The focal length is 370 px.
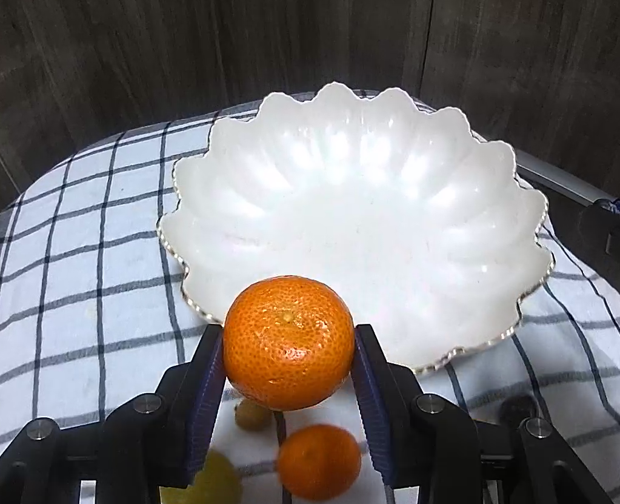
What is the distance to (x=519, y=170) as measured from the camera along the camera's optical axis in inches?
19.39

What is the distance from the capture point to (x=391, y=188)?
1.118ft

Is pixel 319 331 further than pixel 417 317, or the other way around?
pixel 417 317

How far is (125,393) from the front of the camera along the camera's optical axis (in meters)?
0.22

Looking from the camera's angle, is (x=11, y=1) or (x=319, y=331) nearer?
(x=319, y=331)

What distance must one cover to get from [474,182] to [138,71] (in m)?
0.51

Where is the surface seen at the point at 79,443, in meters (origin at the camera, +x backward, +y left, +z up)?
(-0.060, 0.047, -0.041)

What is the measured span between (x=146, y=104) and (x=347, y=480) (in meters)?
0.59

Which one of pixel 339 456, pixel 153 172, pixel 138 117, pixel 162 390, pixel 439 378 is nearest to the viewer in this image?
pixel 162 390

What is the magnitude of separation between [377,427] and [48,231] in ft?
1.21

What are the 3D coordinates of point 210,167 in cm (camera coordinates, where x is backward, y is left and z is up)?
(-29.8, 8.3, 7.1)

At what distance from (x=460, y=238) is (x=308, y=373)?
0.791 feet

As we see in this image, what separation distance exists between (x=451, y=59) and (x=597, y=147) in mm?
244

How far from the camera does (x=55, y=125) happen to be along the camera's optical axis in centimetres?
40.4

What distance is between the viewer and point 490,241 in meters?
0.28

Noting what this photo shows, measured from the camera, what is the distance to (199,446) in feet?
0.24

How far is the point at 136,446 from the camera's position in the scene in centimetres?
5.9

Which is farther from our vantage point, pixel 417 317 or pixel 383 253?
pixel 383 253

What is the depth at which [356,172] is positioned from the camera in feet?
1.15

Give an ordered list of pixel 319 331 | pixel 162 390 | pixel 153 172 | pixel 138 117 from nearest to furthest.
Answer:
pixel 162 390 < pixel 319 331 < pixel 153 172 < pixel 138 117

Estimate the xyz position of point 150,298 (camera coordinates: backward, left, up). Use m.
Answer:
(-0.273, 0.125, -0.038)

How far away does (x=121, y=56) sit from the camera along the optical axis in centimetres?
44.9

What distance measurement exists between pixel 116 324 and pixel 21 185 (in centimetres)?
31.5
